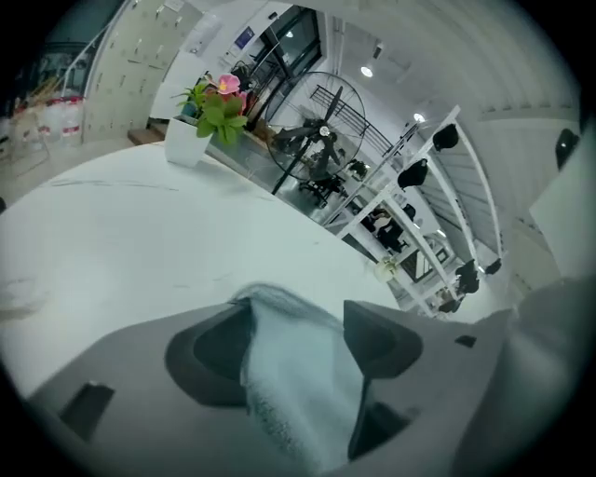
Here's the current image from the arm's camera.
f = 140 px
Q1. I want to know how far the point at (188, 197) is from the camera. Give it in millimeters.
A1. 148 mm

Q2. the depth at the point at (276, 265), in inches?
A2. 6.8 in

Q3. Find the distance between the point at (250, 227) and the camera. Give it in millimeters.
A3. 191 mm

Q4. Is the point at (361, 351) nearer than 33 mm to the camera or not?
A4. No

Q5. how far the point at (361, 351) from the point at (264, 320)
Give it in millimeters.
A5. 84 mm

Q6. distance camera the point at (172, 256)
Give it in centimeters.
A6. 9.6 cm

